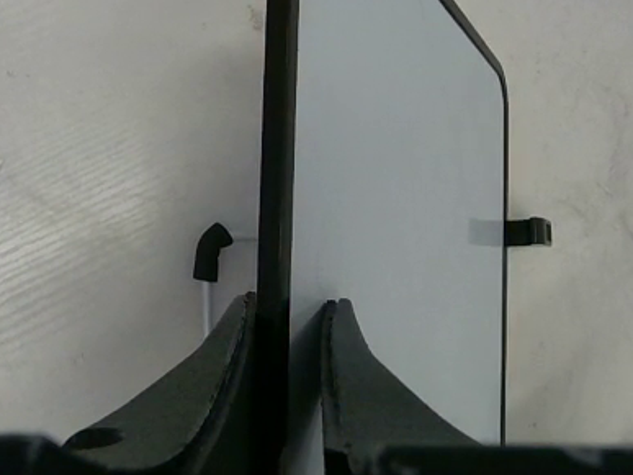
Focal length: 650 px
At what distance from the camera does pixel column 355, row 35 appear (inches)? Pixel column 355, row 35 sits about 6.3 inches away.
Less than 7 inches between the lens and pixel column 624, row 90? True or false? false
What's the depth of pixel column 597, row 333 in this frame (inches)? The camera is 13.9 inches from pixel column 597, row 333.
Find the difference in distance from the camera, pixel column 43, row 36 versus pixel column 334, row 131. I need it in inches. by 4.7 inches
